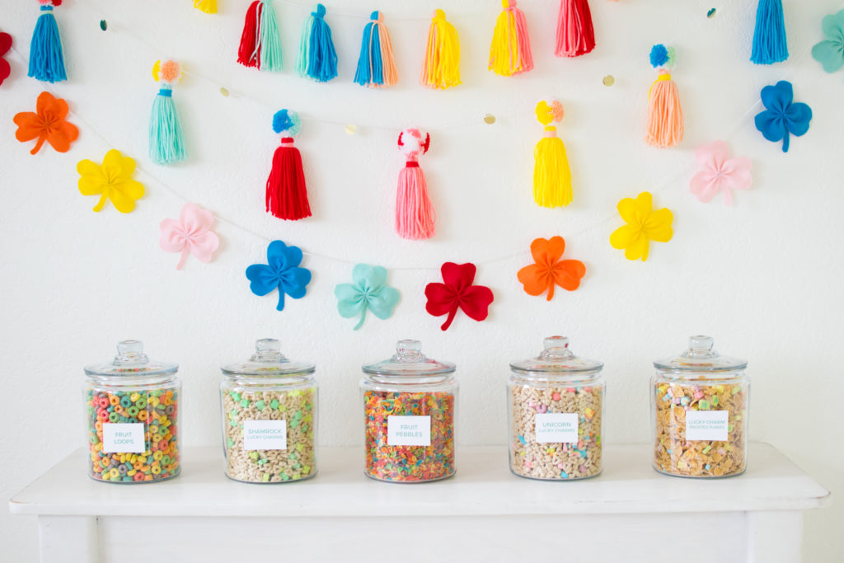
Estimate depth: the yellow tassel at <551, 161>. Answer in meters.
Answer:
~1.814 meters
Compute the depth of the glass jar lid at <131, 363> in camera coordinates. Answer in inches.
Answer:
~66.5 inches
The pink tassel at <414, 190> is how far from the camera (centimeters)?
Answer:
~180.6 centimeters
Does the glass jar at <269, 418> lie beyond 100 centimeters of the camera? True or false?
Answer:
true
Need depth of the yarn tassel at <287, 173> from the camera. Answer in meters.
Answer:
~1.802 meters
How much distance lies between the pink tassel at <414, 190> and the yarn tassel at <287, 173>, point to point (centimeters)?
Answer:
~20.5 centimeters
